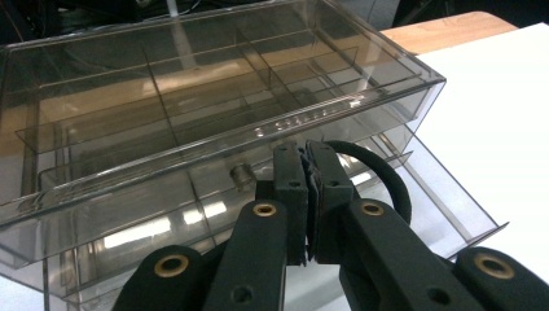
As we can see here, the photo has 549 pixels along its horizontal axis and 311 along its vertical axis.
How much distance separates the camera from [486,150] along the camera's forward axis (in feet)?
0.89

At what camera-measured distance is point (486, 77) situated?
347 mm

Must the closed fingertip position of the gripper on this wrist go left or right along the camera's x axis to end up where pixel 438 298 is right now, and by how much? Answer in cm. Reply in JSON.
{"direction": "right", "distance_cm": 1.9}

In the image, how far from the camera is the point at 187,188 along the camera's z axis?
5.19 inches

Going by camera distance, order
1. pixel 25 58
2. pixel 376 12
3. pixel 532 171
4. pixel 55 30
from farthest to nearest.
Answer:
pixel 55 30, pixel 376 12, pixel 532 171, pixel 25 58

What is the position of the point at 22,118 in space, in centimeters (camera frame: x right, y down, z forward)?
(-13.7, -2.0, 15.2)

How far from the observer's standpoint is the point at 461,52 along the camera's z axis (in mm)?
379

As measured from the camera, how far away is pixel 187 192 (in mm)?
134

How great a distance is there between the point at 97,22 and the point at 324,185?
75.72 inches

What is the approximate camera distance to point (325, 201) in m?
0.08

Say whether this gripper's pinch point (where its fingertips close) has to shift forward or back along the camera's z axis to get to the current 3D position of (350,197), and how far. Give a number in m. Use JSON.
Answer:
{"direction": "back", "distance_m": 0.034}

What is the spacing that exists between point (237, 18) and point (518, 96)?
0.34m

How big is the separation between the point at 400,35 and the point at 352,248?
0.46 metres

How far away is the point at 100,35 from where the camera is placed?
0.18 metres

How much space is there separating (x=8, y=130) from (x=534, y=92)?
48.5cm

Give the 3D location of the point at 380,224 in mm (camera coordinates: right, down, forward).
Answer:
(25, 17, 67)

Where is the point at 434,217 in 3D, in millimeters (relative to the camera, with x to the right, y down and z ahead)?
(129, 49, 225)

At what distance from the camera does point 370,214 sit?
0.234 feet

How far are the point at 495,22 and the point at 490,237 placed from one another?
44.1 cm

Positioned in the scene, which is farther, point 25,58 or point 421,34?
point 421,34

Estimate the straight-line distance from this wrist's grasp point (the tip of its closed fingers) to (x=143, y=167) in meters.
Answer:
0.06

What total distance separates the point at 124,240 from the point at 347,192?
6.94 inches

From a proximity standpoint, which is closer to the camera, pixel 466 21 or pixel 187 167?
pixel 187 167

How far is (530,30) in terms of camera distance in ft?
1.38

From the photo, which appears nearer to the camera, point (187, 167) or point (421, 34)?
point (187, 167)

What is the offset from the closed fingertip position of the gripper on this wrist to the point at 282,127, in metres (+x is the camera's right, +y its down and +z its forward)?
(-0.006, -0.021, 0.019)

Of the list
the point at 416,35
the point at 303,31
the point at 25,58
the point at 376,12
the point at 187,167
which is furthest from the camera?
the point at 376,12
